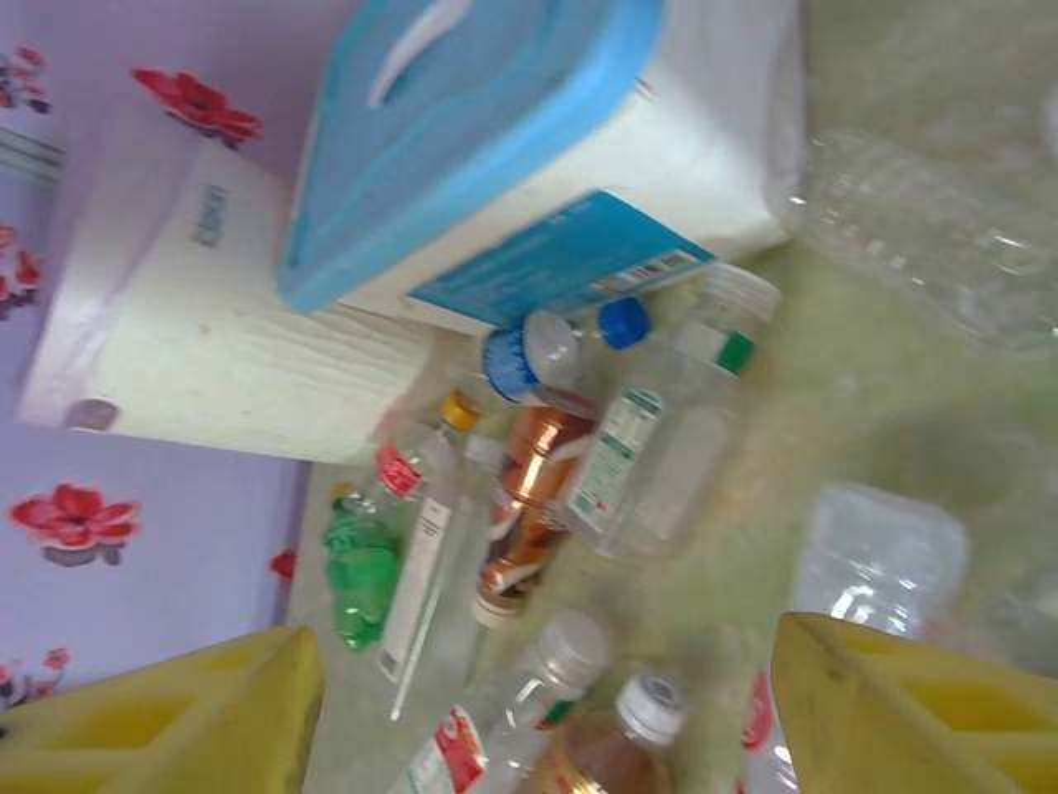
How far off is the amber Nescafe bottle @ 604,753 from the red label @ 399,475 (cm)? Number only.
27.4

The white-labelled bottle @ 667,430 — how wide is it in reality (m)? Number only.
0.067

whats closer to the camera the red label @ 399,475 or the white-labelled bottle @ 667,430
white-labelled bottle

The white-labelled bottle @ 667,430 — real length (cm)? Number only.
15.9

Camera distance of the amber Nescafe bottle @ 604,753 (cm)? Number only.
30.5

